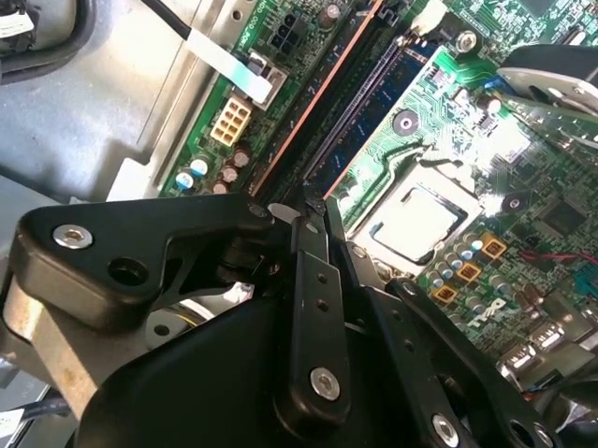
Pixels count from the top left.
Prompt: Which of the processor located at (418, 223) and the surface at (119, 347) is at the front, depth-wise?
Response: surface at (119, 347)

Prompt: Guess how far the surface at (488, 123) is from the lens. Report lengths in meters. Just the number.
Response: 0.169

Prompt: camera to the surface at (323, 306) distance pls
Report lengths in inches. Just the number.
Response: 3.3

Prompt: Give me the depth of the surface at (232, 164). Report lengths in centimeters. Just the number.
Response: 16.3

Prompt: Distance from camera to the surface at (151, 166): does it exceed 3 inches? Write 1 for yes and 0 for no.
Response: 1

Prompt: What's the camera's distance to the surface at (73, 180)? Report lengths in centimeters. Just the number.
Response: 19.4

